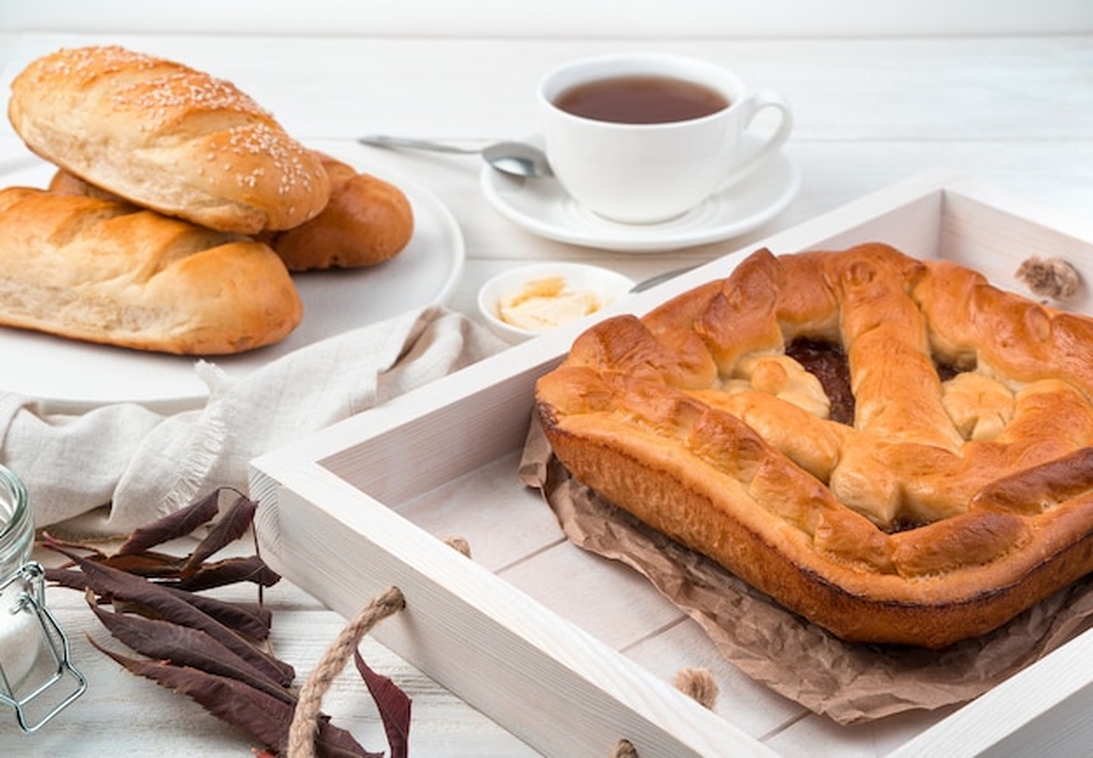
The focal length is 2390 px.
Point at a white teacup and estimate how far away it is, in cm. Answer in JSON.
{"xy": [655, 144], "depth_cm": 107.8}
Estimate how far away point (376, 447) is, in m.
0.87
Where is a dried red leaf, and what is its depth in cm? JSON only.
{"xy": [175, 612], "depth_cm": 84.9}
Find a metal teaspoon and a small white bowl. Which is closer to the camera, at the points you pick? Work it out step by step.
Metal teaspoon: pixel (489, 154), depth ~ 115.8 cm
Small white bowl: pixel (543, 287), depth ~ 104.7 cm
Comparison: 104.7 < 115.8
Answer: small white bowl
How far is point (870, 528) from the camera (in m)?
0.80
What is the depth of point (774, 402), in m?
0.85
